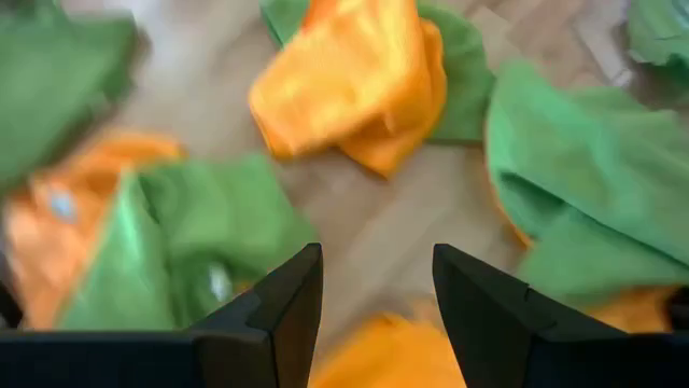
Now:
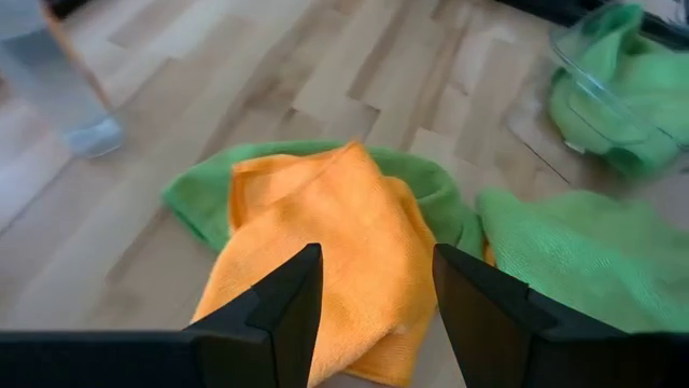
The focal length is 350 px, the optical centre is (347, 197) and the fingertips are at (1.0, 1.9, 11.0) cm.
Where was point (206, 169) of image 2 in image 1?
out of view
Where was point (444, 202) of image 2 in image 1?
[467, 56]
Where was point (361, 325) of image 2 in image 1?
[361, 106]
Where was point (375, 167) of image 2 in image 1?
[413, 5]
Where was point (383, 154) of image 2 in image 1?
[432, 7]
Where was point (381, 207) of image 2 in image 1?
[405, 32]
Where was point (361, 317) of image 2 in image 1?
[361, 99]
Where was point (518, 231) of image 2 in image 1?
[521, 96]
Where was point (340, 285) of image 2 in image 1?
[357, 79]
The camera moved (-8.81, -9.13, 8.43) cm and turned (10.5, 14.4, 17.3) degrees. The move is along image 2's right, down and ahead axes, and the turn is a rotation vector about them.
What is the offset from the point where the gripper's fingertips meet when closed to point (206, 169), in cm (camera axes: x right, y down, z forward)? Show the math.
Same point in image 1: out of view, so can't triangulate
Depth ≈ 29.8 cm
Right of the camera = (x − centre x) × depth / focal length = (206 − 347) × 29.8 / 350 = -12.0 cm
Down from the camera = (y − centre y) × depth / focal length = (169 − 197) × 29.8 / 350 = -2.4 cm
From the fingertips = (right, down, depth) − fingertips = (-12.0, -2.4, 29.8) − (1.0, 1.9, 11.0) = (-13.0, -4.3, 18.8) cm
Is that point where the fingertips would close? no
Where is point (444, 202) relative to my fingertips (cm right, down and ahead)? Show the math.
Same point in image 1: (467, 56)
Lens distortion: small
Corrected for the turn = (467, 56) rotated by (-10.5, -14.4, -17.3) degrees = (339, 116)
Disparity in x = 339 − 444 = -105 px
Pixels from centre = 339 − 347 = -8 px
Depth = (focal length × move right − pixels from centre × move ahead) / disparity = (350 × (-8.81) − (-8) × 8.43) / (-105) = (-3083.5 − (-67.44)) / (-105) = -3016.06 / (-105) = 28.7 cm
Right of the camera = (x − centre x) × depth / focal length = (444 − 347) × 28.7 / 350 = 8.0 cm
Down from the camera = (y − centre y) × depth / focal length = (202 − 197) × 28.7 / 350 = 0.4 cm
From the fingertips = (right, down, depth) − fingertips = (8.0, 0.4, 28.7) − (1.0, 1.9, 11.0) = (7.0, -1.5, 17.7) cm
Is that point where the fingertips would close? no
